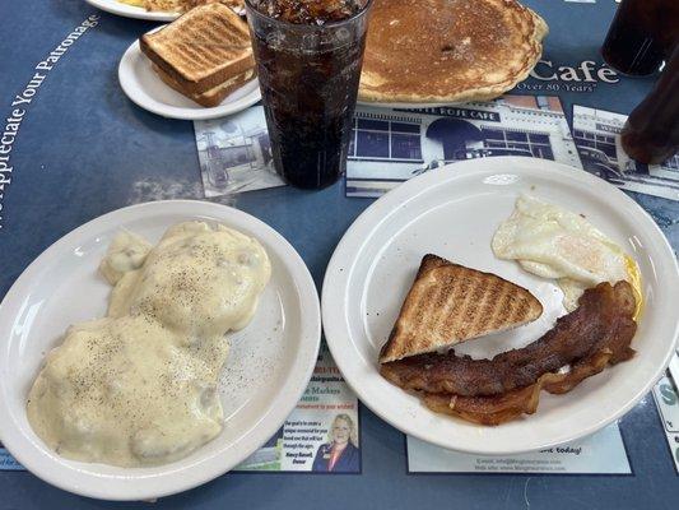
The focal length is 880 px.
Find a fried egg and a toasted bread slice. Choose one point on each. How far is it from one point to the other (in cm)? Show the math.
Fried egg: at (563, 250), depth ≈ 63.9 cm
Toasted bread slice: at (455, 309), depth ≈ 60.3 cm
Difference across the image ≈ 9.2 cm
Depth difference = 63.9 - 60.3 = 3.6 cm
Straight-line distance = sqrt(difference across the image^2 + depth difference^2) = sqrt(9.2^2 + 3.6^2) = 9.9 cm
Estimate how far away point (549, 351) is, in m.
0.589
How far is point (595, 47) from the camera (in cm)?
82.3
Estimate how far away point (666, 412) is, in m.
0.592
